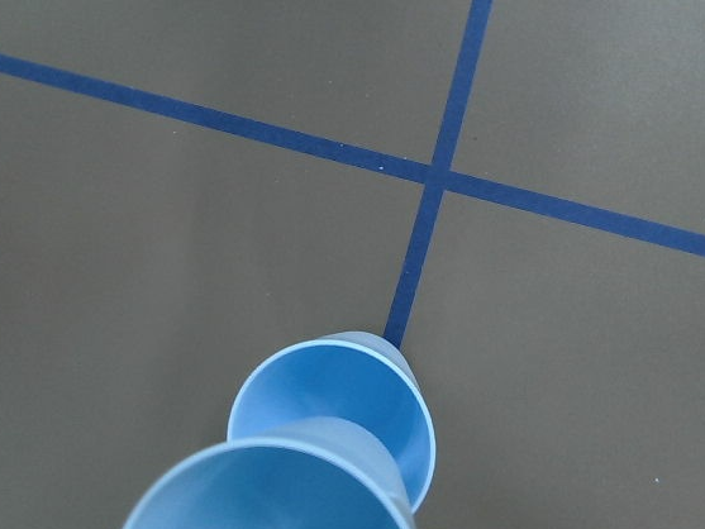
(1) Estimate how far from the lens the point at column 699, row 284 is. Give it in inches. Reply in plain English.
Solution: The z-distance from the camera to the point at column 699, row 284 is 10.8 inches.
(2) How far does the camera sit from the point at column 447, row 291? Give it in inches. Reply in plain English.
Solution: From the viewpoint of this photo, the point at column 447, row 291 is 11.4 inches away.
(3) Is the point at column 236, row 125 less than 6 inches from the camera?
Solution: nope
